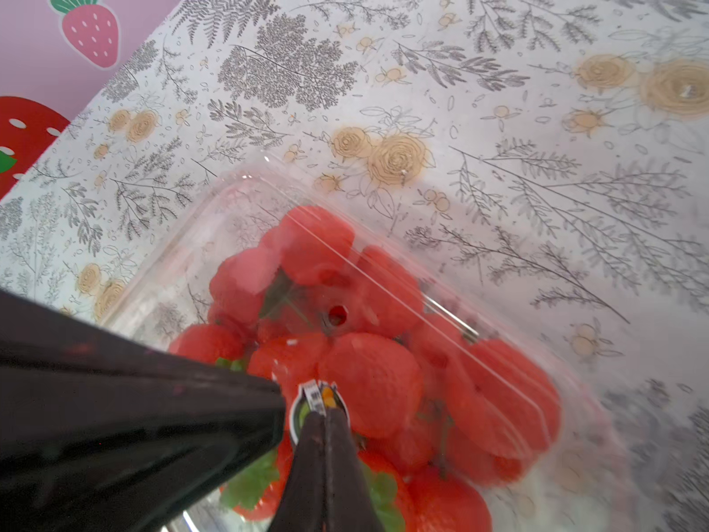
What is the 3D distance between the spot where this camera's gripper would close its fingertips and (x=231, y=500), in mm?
67

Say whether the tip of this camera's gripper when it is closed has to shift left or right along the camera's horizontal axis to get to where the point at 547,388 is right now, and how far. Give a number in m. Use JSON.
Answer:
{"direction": "right", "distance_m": 0.078}

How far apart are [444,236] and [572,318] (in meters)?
0.079

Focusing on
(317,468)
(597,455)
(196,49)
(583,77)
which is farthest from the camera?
(196,49)

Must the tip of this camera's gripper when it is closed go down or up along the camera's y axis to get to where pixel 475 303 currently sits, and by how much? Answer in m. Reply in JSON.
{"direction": "up", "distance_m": 0.028}

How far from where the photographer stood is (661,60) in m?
0.212

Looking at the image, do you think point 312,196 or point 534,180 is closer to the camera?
point 534,180

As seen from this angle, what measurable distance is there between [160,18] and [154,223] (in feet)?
1.103

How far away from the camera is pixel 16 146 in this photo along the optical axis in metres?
0.349

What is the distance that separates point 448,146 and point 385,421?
0.180m

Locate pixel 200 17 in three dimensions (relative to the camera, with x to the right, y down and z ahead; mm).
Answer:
(-188, -281, 338)

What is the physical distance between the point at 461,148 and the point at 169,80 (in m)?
0.323

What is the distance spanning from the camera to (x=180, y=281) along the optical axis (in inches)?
9.19

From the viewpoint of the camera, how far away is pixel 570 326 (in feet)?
0.579

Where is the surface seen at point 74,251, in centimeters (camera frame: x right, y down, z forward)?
(-27.8, -1.3, 26.6)

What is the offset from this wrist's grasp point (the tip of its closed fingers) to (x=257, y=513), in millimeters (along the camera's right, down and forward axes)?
(-32, 50, 30)

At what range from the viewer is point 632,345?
0.556 ft

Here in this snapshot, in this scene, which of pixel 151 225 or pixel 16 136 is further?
pixel 16 136

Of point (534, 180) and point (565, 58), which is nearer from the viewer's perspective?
point (534, 180)

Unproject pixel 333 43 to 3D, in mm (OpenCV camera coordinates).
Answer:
(-22, -197, 278)

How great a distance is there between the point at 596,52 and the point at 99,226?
43.5 centimetres

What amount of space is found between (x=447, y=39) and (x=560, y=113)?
0.106 metres

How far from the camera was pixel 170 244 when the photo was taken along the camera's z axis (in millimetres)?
246

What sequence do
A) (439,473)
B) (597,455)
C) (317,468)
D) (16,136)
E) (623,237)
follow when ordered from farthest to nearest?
(16,136), (623,237), (597,455), (439,473), (317,468)

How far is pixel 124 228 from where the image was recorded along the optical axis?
0.262 meters

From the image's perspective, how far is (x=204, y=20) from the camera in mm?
334

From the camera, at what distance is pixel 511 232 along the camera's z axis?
0.197 m
